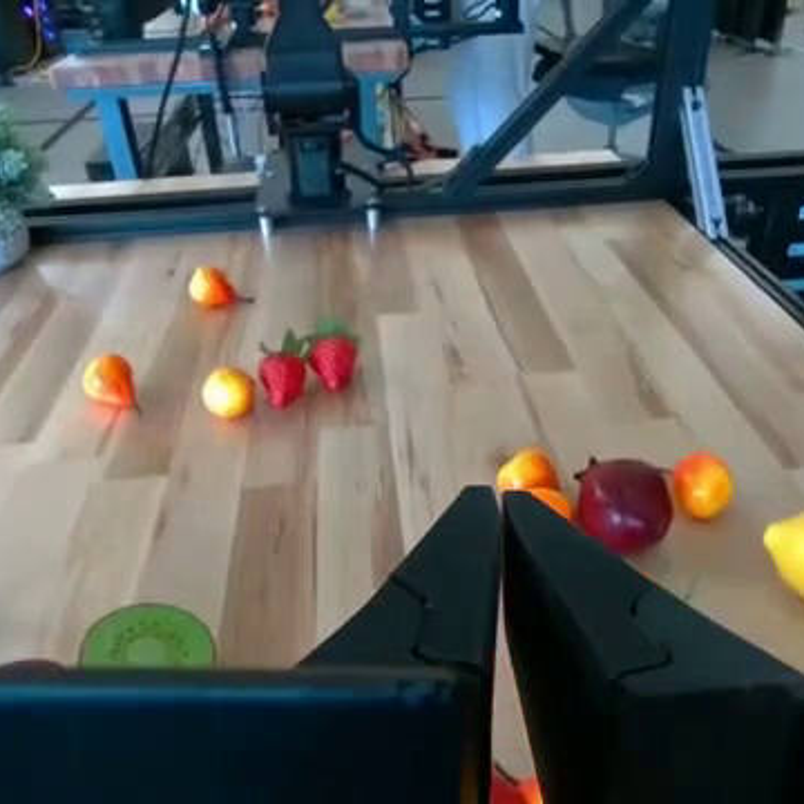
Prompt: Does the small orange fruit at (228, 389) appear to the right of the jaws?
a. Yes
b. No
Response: b

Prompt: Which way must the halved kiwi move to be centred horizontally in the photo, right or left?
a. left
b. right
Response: b

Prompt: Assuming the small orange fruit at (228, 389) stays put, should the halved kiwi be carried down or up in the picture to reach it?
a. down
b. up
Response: b

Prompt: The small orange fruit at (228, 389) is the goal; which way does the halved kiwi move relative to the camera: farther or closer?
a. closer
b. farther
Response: b

